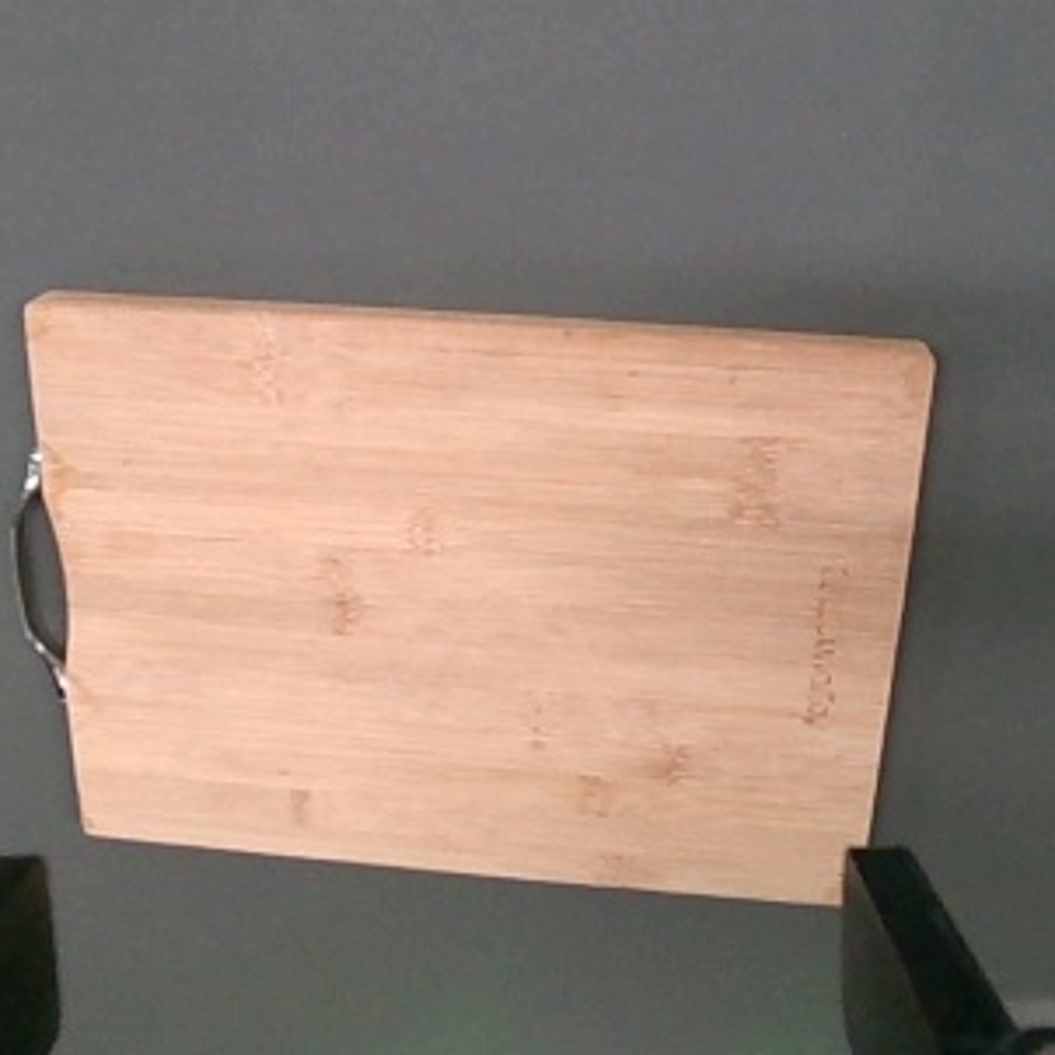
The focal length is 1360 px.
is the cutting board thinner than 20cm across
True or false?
false

